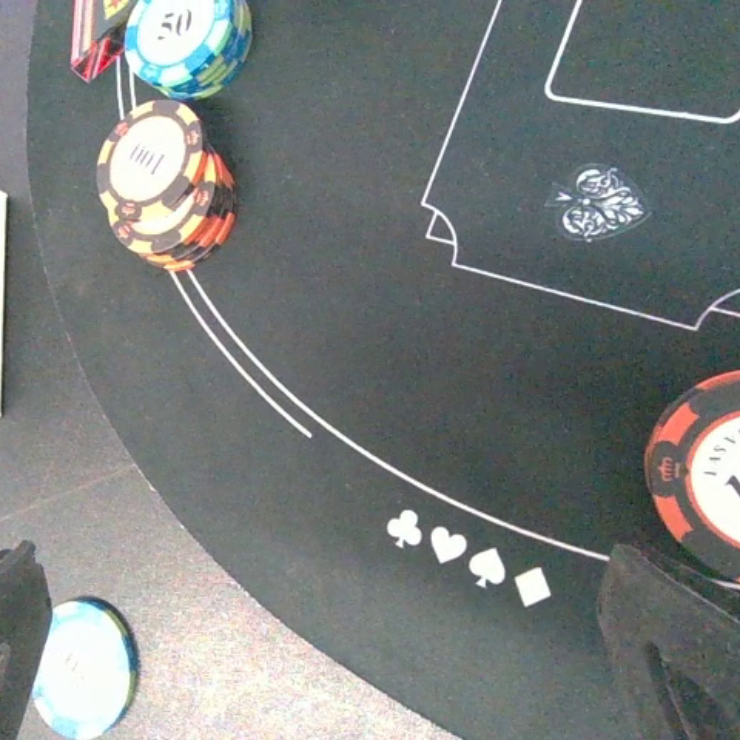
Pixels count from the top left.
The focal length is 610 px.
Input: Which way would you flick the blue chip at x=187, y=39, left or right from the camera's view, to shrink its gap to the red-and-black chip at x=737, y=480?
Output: Right
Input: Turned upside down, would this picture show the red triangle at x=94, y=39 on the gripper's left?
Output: No
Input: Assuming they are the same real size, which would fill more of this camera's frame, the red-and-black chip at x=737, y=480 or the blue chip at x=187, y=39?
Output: The red-and-black chip
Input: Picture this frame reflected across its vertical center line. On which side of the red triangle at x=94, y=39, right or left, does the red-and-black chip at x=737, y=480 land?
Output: Left
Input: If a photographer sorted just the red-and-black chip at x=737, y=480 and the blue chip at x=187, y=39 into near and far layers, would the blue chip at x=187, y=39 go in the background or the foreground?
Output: The background
